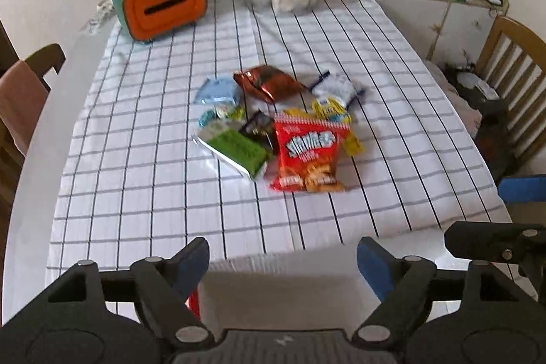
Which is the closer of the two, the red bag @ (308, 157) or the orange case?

the red bag

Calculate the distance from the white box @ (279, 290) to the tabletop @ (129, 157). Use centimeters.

Around 29.5 cm, point to point.

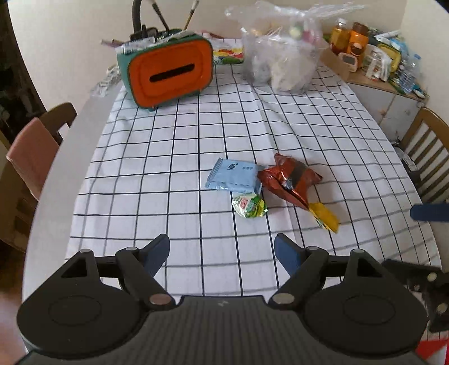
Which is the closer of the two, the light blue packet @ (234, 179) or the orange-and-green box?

the light blue packet

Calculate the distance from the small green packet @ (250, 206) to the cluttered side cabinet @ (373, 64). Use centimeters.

Around 72.6 cm, point to point.

